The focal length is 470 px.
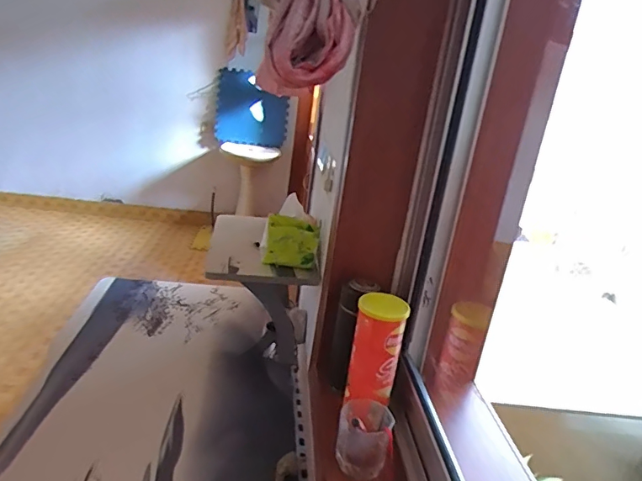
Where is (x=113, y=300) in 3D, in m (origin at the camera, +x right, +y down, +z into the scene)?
(-0.556, 0.161, 1.225)

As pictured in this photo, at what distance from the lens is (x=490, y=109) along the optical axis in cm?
73.7

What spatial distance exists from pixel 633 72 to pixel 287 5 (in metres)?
0.929

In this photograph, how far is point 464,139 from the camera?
0.704m

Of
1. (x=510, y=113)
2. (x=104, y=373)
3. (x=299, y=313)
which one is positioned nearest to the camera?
(x=510, y=113)

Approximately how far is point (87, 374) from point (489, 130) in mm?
882

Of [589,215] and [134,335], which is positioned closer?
[134,335]

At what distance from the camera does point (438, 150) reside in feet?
2.286

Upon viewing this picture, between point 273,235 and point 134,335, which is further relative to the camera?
point 134,335

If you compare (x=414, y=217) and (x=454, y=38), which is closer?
(x=454, y=38)

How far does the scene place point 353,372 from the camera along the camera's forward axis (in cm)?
70.3

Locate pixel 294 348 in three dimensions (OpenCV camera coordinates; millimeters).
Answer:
(-65, 262, 1142)

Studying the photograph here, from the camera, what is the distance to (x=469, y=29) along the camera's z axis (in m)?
0.636

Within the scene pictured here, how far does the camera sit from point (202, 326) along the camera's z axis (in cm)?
122.2

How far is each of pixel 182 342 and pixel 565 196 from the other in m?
1.089

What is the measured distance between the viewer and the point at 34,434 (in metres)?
0.769

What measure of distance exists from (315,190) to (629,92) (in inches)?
31.68

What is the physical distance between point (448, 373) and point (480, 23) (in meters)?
0.488

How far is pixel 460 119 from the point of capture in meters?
0.679

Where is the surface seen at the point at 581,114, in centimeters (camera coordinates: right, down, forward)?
(63.9, -31.0, 120.9)

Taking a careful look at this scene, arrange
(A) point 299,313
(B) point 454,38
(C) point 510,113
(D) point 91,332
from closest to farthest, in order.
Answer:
(B) point 454,38
(C) point 510,113
(D) point 91,332
(A) point 299,313

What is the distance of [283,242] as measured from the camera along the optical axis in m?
0.993

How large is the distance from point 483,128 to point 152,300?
37.86 inches
